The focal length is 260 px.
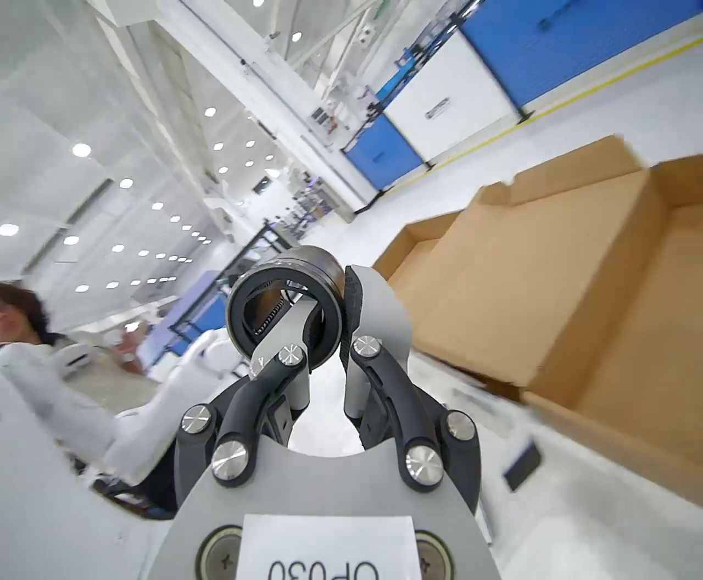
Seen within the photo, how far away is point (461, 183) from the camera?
8.327 ft

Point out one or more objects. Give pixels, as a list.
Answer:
- dark metal cylinder (285, 307)

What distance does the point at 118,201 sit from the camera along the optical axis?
14.260 feet

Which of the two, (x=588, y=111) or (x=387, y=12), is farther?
(x=387, y=12)

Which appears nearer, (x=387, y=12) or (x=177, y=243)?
(x=387, y=12)

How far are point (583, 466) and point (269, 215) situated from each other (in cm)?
580.6

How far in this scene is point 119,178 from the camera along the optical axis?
408.8 cm

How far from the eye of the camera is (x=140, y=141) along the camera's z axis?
4.025 m

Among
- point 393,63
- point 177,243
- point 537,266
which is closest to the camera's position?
point 537,266

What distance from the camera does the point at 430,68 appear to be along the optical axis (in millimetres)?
2614

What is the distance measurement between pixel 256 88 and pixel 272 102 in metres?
0.248

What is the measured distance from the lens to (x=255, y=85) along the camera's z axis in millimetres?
3244

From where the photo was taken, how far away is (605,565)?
16.8cm

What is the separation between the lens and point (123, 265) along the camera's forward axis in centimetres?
522.5

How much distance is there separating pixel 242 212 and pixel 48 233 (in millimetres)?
2881

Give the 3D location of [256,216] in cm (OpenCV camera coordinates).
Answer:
(-171.6, -160.8, 542.8)

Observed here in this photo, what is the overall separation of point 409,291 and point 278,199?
5530mm

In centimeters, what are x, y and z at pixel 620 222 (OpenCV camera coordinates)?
(30.9, -8.3, 26.5)
